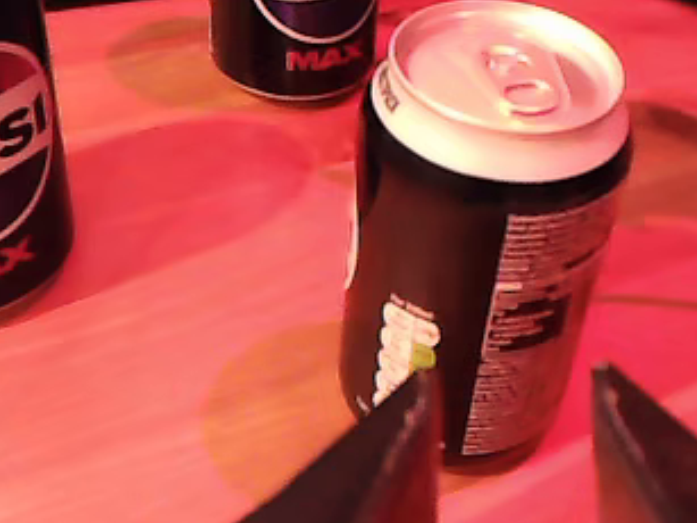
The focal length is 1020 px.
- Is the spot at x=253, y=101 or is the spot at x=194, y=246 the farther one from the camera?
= spot at x=253, y=101
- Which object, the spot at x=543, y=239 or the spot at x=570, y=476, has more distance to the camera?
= spot at x=570, y=476
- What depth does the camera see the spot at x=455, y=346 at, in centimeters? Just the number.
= 24.5
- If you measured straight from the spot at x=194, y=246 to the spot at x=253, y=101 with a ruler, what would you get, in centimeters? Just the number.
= 8.5
